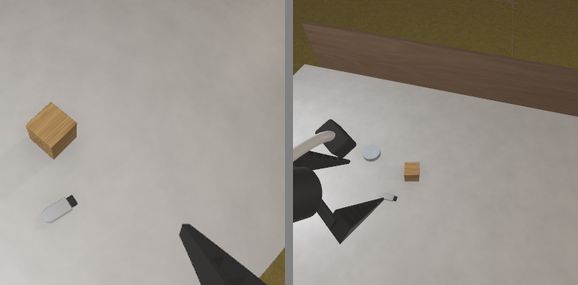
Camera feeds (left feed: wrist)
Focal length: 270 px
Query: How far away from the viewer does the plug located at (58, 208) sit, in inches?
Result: 12.0
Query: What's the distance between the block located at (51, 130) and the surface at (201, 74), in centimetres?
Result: 27.4
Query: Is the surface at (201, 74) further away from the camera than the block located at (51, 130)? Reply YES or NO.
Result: YES
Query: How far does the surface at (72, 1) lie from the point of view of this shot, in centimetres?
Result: 45.8
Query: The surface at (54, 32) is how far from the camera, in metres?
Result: 0.417
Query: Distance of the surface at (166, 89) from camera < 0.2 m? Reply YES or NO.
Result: NO
